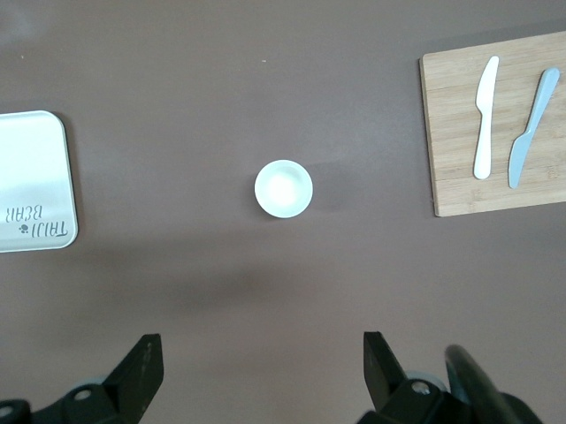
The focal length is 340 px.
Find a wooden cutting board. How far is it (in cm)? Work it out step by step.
Position in the image: (451, 74)
Endpoints: (491, 44), (510, 208)
Size in pixels = sqrt((510 - 491)^2 + (208 - 44)^2) = 165 px
Physical size: about 23.7 cm
Depth = focal length * physical size / size in pixels = 340 * 23.7 / 165 = 48.8 cm
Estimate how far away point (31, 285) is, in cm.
57.0
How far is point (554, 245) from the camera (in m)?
0.515
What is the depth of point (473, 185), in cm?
50.2
